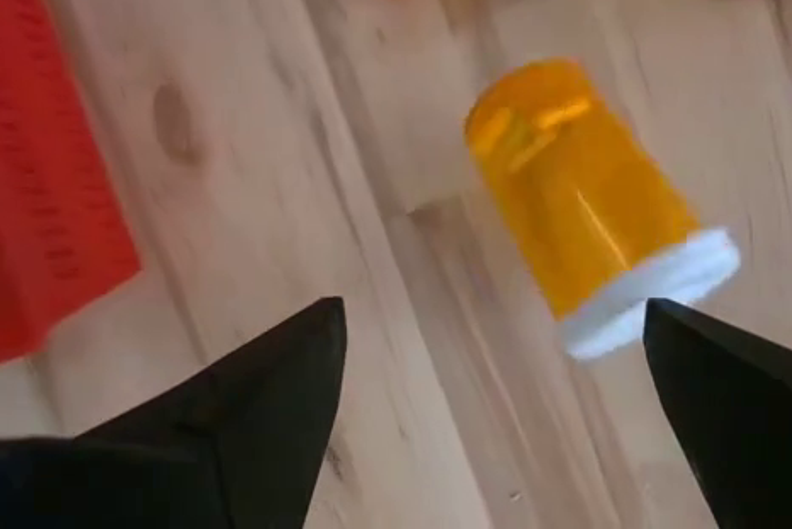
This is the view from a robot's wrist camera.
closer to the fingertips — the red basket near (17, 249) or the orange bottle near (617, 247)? the orange bottle
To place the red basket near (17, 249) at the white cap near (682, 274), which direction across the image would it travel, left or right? right
